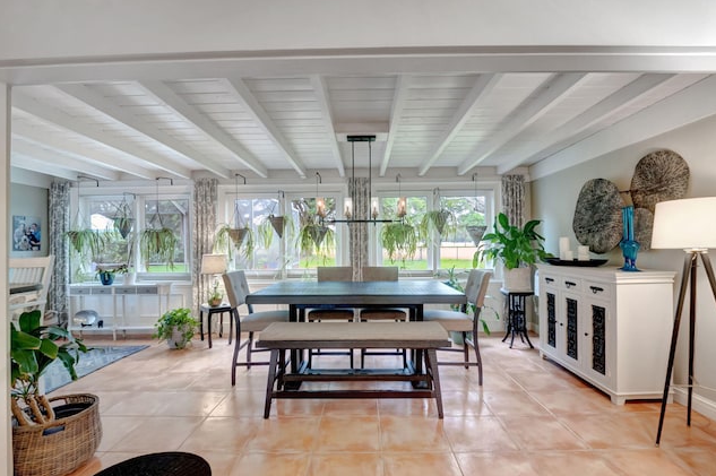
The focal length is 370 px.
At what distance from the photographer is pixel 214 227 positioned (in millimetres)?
5359

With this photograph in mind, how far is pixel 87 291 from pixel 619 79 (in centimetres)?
653

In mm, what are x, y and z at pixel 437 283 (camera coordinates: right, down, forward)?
(861, 491, 3985)

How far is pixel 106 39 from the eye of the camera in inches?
62.6

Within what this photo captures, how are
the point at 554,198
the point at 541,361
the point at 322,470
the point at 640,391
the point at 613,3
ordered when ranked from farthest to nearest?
the point at 554,198, the point at 541,361, the point at 640,391, the point at 322,470, the point at 613,3

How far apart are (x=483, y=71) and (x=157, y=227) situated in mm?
5247

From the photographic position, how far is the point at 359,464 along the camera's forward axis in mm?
2149

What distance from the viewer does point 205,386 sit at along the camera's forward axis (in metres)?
3.34

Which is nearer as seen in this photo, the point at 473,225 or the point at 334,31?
the point at 334,31

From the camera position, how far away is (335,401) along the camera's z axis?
9.79 ft

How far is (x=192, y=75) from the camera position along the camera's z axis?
174cm

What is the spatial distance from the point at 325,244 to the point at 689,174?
13.1ft

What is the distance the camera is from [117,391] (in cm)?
324

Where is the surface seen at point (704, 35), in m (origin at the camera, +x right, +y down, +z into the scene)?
(1.48, -0.86, 1.56)

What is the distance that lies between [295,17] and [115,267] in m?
5.23

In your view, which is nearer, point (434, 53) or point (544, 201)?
point (434, 53)

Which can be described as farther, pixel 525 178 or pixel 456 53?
pixel 525 178

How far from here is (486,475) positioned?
204 cm

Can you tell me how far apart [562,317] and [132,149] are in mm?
4764

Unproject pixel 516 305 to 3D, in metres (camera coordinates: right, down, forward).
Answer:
(2.13, 0.91, 4.94)

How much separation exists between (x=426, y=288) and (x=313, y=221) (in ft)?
7.67

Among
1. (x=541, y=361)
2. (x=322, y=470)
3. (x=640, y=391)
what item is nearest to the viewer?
(x=322, y=470)

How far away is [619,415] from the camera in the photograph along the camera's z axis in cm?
271
